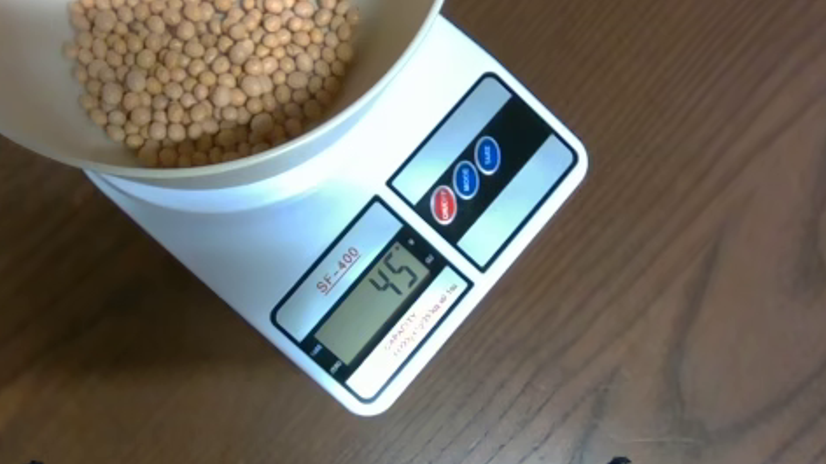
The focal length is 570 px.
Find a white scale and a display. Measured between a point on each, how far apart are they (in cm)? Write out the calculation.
White scale: pixel (356, 268), depth ≈ 23.7 cm
Display: pixel (394, 279), depth ≈ 23.8 cm
Gap in the image plane ≈ 1.7 cm
Depth gap = 23.8 − 23.7 = 0.1 cm
Straight-line distance = √(gap in the image plane² + depth gap²) = √(1.7² + 0.1²) = 1.7 cm
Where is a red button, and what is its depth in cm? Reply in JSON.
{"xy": [445, 207], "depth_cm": 24.2}
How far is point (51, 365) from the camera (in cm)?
25.0
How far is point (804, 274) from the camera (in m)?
0.257
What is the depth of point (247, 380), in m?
0.250
